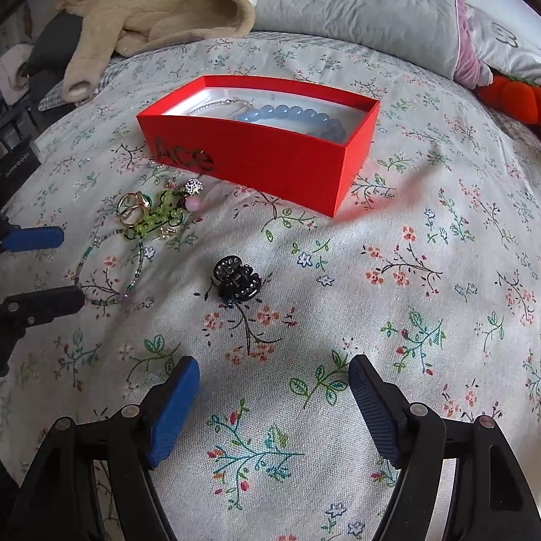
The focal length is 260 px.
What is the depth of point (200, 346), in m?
0.125
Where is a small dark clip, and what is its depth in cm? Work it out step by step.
Pixel: (239, 284)
Edge pixels: (217, 263), (252, 298)
Size in pixels = sqrt((252 - 217)**2 + (298 - 263)**2) = 49 px
Actual size ~ 2.5 cm
Depth = focal length * actual size / size in pixels = 260 * 2.5 / 49 = 13.3 cm
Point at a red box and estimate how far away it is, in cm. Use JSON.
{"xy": [311, 172], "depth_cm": 13.9}
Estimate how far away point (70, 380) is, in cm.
11.5
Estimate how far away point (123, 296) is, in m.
0.145
